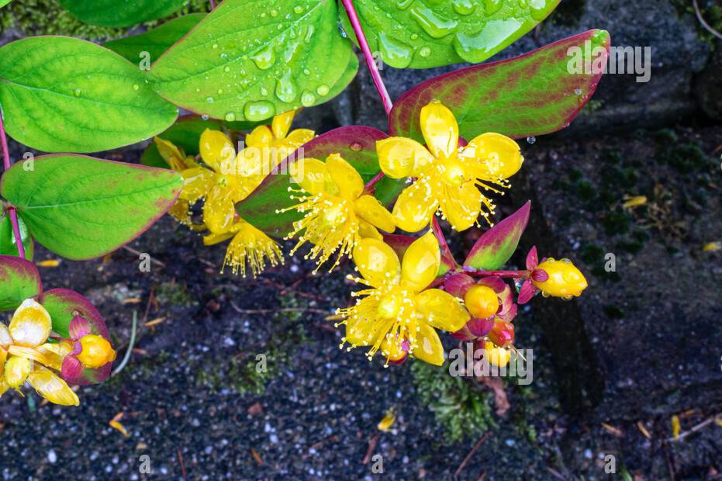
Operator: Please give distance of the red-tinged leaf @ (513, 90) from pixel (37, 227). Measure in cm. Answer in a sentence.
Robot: The straight-line distance between the red-tinged leaf @ (513, 90) and pixel (37, 227) is 11 cm.
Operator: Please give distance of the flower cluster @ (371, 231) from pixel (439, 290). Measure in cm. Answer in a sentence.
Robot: The straight-line distance between the flower cluster @ (371, 231) and pixel (439, 290) is 2 cm.
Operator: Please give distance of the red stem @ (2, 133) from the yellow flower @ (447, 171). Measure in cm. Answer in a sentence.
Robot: The straight-line distance between the red stem @ (2, 133) and the yellow flower @ (447, 171) is 10 cm.
